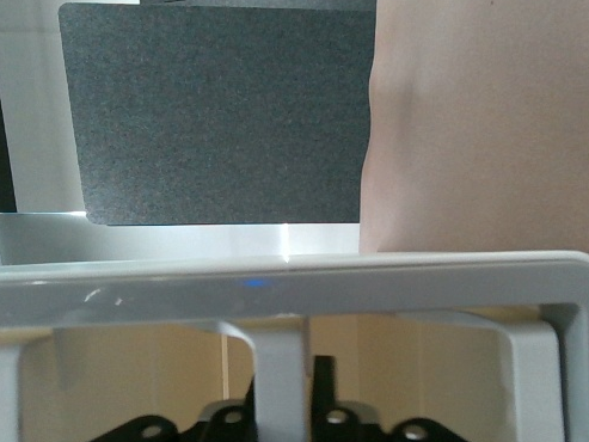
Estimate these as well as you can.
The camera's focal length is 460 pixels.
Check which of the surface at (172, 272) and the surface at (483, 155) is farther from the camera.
The surface at (483, 155)
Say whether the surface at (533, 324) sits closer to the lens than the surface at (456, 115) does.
Yes
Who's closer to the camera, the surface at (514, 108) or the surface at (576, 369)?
The surface at (576, 369)
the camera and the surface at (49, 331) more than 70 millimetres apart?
Yes
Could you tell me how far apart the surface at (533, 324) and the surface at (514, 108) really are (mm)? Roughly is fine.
99 millimetres
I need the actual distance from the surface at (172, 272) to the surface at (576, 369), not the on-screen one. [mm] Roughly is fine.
101 millimetres
